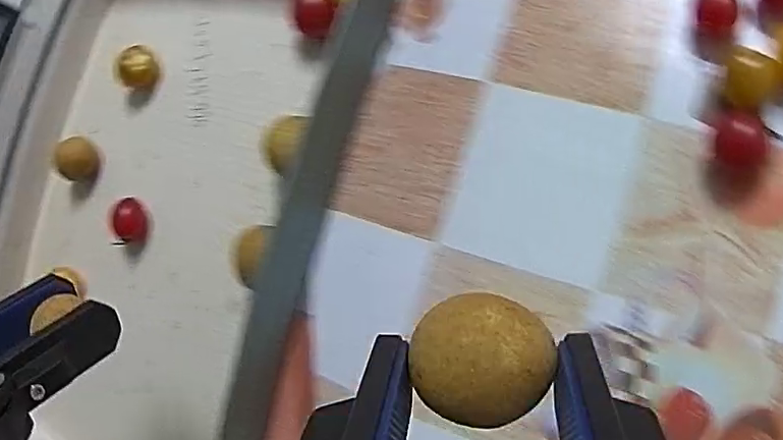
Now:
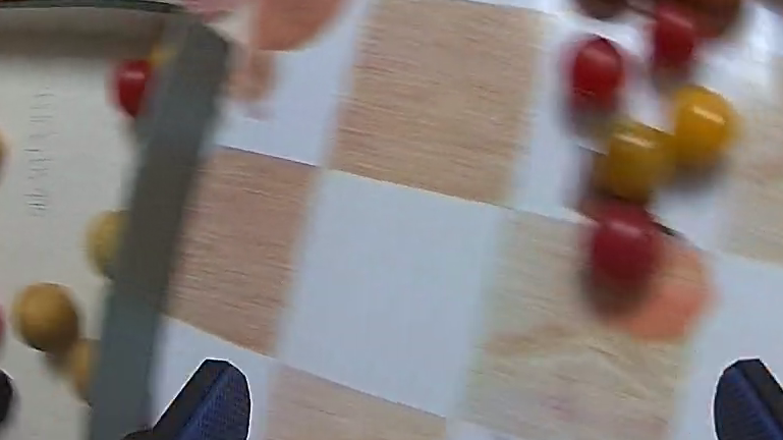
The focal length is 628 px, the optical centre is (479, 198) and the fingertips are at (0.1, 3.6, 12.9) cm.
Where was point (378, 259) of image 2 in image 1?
[535, 156]
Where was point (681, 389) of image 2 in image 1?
out of view
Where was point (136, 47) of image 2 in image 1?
out of view
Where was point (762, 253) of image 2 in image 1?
out of view
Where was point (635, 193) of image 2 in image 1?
[750, 104]
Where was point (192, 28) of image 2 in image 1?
out of view
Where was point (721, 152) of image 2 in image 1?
out of view
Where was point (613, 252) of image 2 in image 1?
[732, 151]
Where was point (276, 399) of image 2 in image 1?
[434, 276]
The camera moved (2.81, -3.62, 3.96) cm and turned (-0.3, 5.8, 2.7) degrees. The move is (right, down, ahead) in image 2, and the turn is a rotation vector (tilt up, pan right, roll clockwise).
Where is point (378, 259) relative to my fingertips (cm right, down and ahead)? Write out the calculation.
Match in image 1: (535, 156)
Lens distortion: small
Without the rotation = (535, 156) rotated by (0.3, -5.8, -2.7) degrees = (469, 152)
Shift in y = 152 − 259 = -107 px
Pixels from centre = 152 − 198 = -46 px
Depth = (focal length × move down − pixels from centre × move ahead) ÷ shift = (628 × (-3.62) − (-46) × 3.96) ÷ (-107) = (-2273.36 − (-182.16)) ÷ (-107) = -2091.2 ÷ (-107) = 19.5 cm
Right of the camera = (x − centre x) × depth ÷ focal length = (378 − 479) × 19.5 ÷ 628 = -3.1 cm
Down from the camera = (y − centre y) × depth ÷ focal length = (259 − 198) × 19.5 ÷ 628 = 1.9 cm
Offset = (right, down, depth) − fingertips = (-3.1, 1.9, 19.5) − (0.1, 3.6, 12.9) = (-3.2, -1.7, 6.6) cm
Between the fingers? no
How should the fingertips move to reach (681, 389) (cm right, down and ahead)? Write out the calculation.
Match in image 1: out of view, so can't triangulate
Estimated depth ≈ 16.8 cm
Right of the camera ≈ 5.8 cm
Down from the camera ≈ 5.5 cm
Offset = (right, down, depth) − fingertips = (5.8, 5.5, 16.8) − (0.1, 3.6, 12.9) = (5.7, 1.9, 3.9) cm
Between the fingers? no
